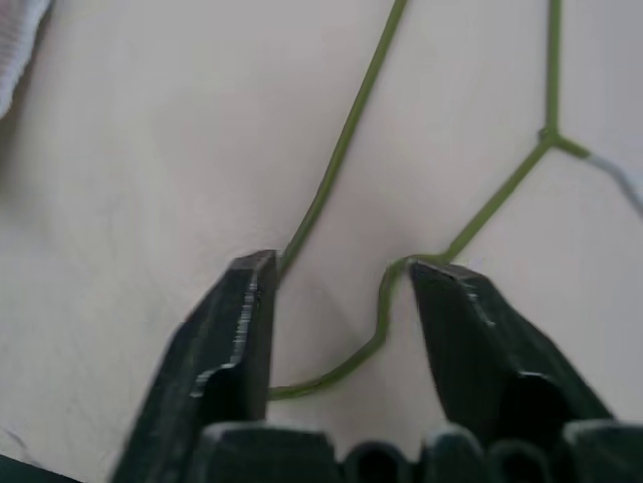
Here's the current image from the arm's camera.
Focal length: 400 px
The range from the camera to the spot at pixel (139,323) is 13.2 cm.
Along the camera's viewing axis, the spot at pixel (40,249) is 12.5 cm out.
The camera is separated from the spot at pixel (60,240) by 12.7 cm.
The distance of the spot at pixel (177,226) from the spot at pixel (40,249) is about 4.2 cm.
